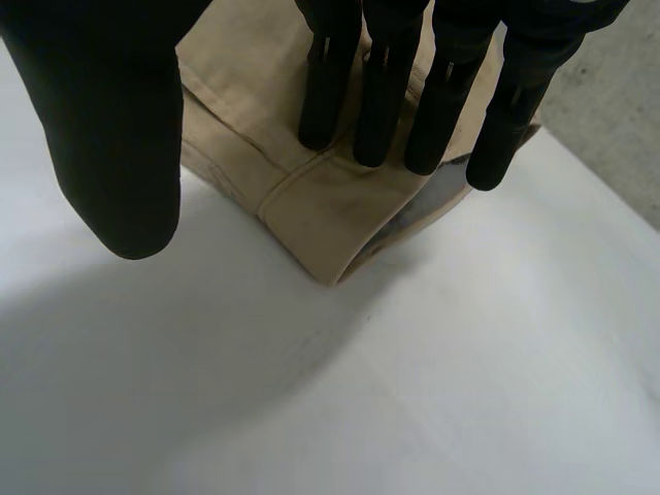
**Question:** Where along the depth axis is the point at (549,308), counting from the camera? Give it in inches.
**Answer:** 9.3 inches, roughly.

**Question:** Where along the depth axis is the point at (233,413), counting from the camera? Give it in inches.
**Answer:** 4.4 inches, roughly.

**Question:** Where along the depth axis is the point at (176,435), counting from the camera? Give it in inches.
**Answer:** 4.0 inches, roughly.

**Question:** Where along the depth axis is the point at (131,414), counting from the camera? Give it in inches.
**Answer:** 3.9 inches, roughly.

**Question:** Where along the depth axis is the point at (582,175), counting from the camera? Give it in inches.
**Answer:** 19.6 inches, roughly.

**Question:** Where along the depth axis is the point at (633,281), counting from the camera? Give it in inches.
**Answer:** 13.5 inches, roughly.

